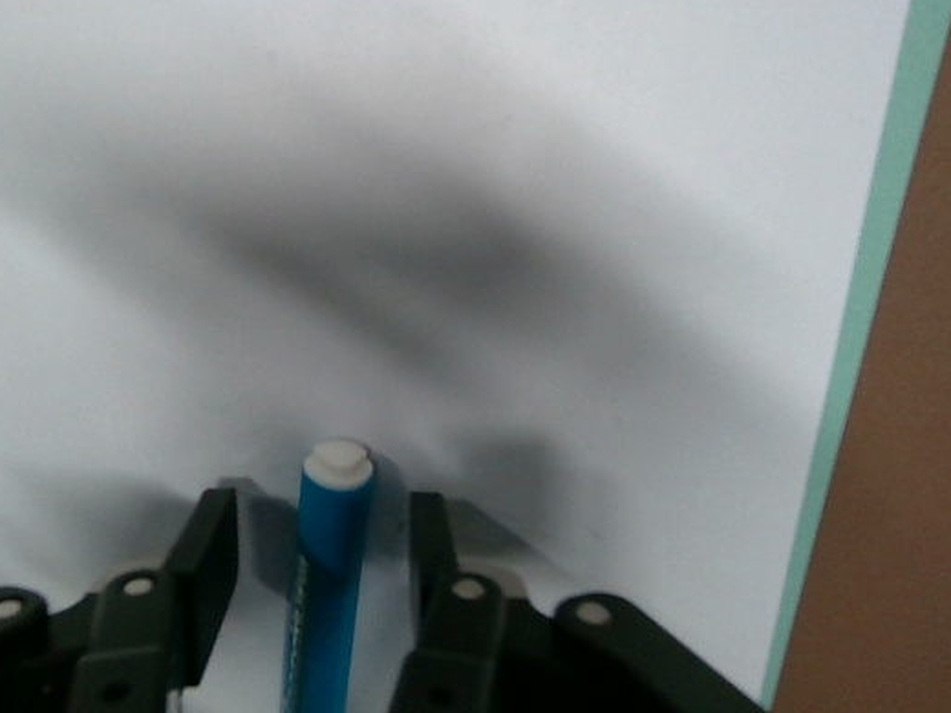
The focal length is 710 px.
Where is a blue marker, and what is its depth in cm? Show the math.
Pixel: (339, 467)
Edges: (294, 574), (360, 581)
Apparent size = sqrt((360 - 294)^2 + (581 - 574)^2) = 66 px
True size: about 1.4 cm
Depth = focal length * true size / apparent size = 710 * 1.4 / 66 = 15.1 cm
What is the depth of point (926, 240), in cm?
14.6
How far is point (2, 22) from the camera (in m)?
0.148
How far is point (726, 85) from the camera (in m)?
0.141
